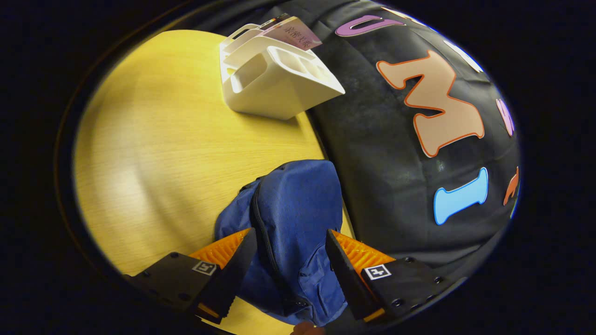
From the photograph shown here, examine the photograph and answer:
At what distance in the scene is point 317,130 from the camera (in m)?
0.572

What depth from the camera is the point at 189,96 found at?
0.572ft

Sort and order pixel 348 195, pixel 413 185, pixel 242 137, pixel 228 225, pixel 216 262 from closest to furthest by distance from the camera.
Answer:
pixel 216 262 → pixel 228 225 → pixel 242 137 → pixel 413 185 → pixel 348 195

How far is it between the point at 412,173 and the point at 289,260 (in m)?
0.473

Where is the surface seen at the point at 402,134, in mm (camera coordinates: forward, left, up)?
(375, -334, 135)

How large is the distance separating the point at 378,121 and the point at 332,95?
192mm

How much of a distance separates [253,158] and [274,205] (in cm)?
13.2

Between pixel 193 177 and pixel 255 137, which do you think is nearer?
pixel 193 177

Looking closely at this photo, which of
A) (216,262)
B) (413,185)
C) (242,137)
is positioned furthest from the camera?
(413,185)

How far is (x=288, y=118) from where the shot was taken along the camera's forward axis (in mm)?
420

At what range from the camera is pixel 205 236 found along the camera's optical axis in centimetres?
13.9

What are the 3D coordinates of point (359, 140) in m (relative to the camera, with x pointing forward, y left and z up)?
(0.473, -0.214, 0.121)

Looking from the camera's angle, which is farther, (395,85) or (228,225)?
(395,85)

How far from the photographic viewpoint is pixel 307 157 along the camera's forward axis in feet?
1.414

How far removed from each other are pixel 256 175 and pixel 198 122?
0.478ft

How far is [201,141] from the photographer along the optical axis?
0.599ft

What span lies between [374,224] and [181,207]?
62.3 centimetres

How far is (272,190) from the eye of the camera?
0.180 m

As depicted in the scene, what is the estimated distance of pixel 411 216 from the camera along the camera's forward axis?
407 millimetres

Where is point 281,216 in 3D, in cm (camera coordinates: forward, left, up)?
(16.6, 2.0, -5.9)

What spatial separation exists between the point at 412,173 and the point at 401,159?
0.227 ft

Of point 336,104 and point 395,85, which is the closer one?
point 395,85

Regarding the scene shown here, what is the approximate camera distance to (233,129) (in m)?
0.244
